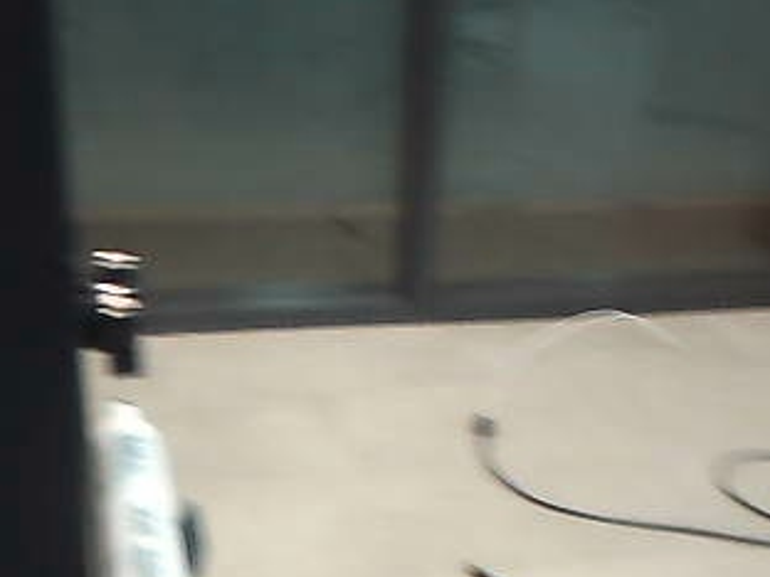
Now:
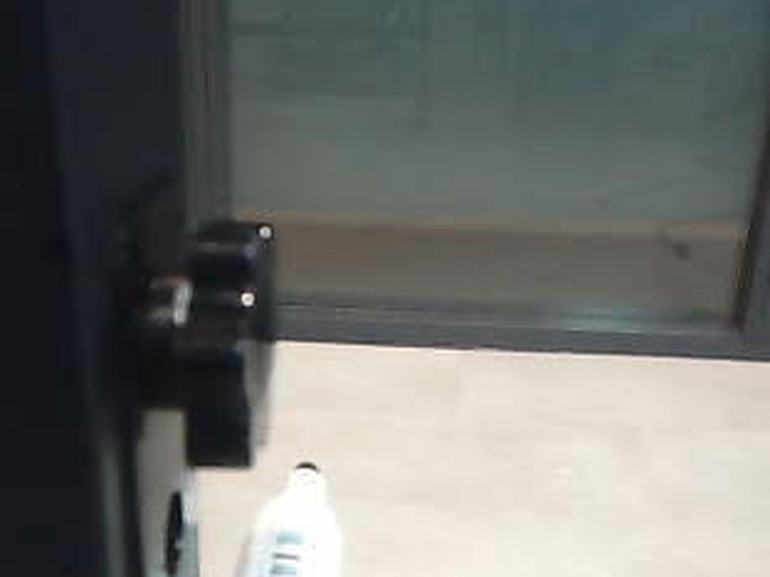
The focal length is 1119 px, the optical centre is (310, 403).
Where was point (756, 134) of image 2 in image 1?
[401, 118]
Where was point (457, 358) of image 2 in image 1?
[157, 344]
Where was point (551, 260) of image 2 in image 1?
[234, 243]
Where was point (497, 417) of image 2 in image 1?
[201, 397]
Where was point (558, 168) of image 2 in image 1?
[232, 157]
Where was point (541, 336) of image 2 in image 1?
[233, 316]
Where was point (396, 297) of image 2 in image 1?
hidden
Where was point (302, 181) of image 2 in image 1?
out of view
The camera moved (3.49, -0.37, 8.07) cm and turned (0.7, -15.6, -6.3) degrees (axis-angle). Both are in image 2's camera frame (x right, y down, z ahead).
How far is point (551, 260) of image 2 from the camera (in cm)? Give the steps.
Same point in image 1: (234, 243)
Lens distortion: small
Without the rotation = (234, 243) rotated by (-0.7, 15.6, 6.3) degrees = (559, 263)
Shift in x = 559 - 551 = 8 px, too small to triangulate
Depth: about 213.2 cm
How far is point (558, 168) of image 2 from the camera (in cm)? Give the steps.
Same point in image 1: (232, 157)
Lens distortion: small
Without the rotation = (232, 157) rotated by (-0.7, 15.6, 6.3) degrees = (567, 176)
Shift in x = 567 - 558 = 9 px, too small to triangulate
Depth: about 205.7 cm
